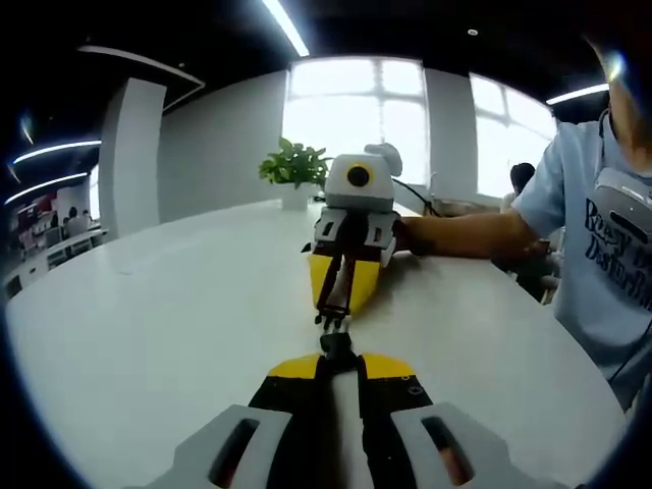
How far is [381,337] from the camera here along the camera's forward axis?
153mm

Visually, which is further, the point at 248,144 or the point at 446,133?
the point at 248,144

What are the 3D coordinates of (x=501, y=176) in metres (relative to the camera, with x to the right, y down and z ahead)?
(1.976, -0.925, 1.871)

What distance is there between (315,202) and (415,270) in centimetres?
115.3

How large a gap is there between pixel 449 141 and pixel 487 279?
2.316m

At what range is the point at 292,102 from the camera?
205.1 cm

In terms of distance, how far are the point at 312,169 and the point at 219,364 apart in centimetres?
95.5

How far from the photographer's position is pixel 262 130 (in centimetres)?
213.9

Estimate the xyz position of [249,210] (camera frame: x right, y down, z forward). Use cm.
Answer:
(-43.5, -22.4, 101.5)

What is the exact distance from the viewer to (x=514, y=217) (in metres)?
0.270

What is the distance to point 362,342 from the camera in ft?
0.484

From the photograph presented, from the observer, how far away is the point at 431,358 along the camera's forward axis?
127mm

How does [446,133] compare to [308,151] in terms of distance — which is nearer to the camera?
[308,151]

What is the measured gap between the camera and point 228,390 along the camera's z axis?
9.8cm

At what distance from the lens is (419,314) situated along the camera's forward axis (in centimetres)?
18.0

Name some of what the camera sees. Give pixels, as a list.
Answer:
- white tabletop (153, 316)

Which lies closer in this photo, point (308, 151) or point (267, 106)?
point (308, 151)

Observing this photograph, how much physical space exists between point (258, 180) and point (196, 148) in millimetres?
1191
